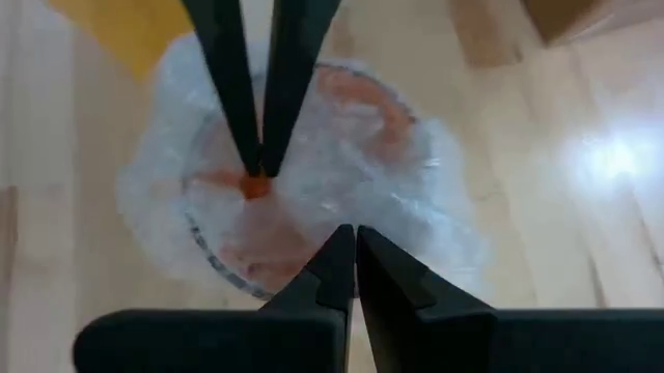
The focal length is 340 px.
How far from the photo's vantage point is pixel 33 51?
21.7cm

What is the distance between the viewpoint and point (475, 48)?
25.1cm

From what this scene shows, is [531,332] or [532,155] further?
[532,155]

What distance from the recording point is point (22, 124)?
20.5 cm

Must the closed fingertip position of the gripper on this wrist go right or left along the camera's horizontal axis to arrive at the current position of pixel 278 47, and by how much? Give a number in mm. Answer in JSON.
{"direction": "left", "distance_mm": 24}

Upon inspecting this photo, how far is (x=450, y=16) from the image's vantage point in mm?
255

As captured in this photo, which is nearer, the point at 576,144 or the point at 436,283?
the point at 436,283

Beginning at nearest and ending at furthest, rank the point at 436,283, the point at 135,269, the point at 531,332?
the point at 531,332 < the point at 436,283 < the point at 135,269

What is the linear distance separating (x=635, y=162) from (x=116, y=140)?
36.1 cm

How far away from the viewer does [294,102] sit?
0.299ft

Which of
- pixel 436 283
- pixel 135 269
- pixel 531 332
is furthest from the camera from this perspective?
pixel 135 269

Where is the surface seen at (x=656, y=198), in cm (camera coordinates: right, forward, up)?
(23.4, 24.0, -0.8)

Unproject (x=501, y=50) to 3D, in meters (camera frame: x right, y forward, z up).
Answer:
(0.129, 0.253, 0.105)

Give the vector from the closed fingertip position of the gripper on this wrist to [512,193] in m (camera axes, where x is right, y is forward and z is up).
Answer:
(0.113, 0.120, 0.015)

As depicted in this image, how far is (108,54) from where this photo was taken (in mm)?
221

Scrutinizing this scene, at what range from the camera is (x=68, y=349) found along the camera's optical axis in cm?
18.2

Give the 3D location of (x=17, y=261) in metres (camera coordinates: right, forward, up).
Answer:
(-0.178, 0.188, -0.042)

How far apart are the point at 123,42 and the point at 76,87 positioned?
0.161ft

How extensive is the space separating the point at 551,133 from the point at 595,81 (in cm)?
6.2

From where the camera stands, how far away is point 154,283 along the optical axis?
0.194 m

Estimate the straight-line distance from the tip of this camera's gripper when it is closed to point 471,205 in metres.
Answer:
0.142

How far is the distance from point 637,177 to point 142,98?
1.149 feet

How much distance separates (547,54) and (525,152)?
0.086 metres

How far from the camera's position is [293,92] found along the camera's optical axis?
0.090 m

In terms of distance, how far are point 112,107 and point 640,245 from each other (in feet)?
1.203

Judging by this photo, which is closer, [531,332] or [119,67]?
[531,332]

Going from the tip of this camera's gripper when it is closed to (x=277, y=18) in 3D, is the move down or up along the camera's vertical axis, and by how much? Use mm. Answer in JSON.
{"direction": "up", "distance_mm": 60}
